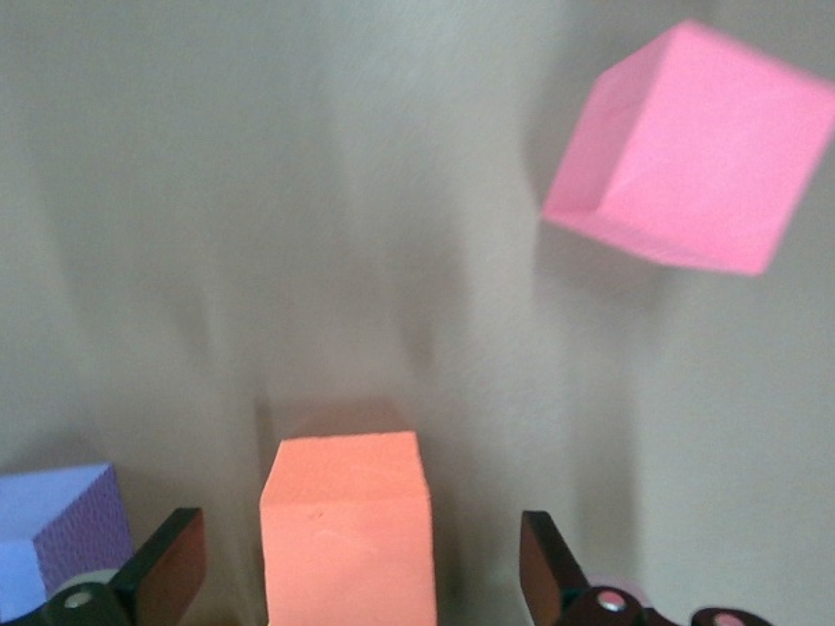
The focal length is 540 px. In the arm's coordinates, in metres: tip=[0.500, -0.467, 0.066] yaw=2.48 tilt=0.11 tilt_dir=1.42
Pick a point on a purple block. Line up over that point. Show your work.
Purple block: pixel (27, 532)
Spot straight below the gripper: (362, 512)
Error right in the picture ≈ -0.118 m
Error up in the picture ≈ -0.007 m
Picture right, in the arm's axes = (cos(yaw), sin(yaw)) = (cos(2.48), sin(2.48)) = (-0.789, 0.614)
Picture up, in the arm's axes = (-sin(yaw), cos(yaw)) = (-0.614, -0.789)
Move = error right × picture right + error up × picture up = -0.118 × (-0.789, 0.614) + (-0.007) × (-0.614, -0.789) = (0.097, -0.067) m
Goal = tip + move = (0.500, -0.467) + (0.097, -0.067) = (0.597, -0.534) m
Length of the move = √(0.097² + (-0.067)²) = 0.118 m
Lined up before the move (within 0.02 m)? 0.118 ≥ 0.02, so no
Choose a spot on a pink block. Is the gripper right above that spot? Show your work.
Pink block: pixel (701, 137)
Spot straight below the gripper: (362, 512)
Error right in the picture ≈ 0.108 m
Error up in the picture ≈ 0.120 m
Picture right, in the arm's axes = (cos(yaw), sin(yaw)) = (cos(2.48), sin(2.48)) = (-0.789, 0.614)
Picture up, in the arm's axes = (-sin(yaw), cos(yaw)) = (-0.614, -0.789)
Move = error right × picture right + error up × picture up = 0.108 × (-0.789, 0.614) + 0.120 × (-0.614, -0.789) = (-0.159, -0.028) m
Goal = tip + move = (0.500, -0.467) + (-0.159, -0.028) = (0.341, -0.495) m
Length of the move = √((-0.159)² + (-0.028)²) = 0.161 m
Lined up (within 0.02 m)? 0.161 ≥ 0.02, so no
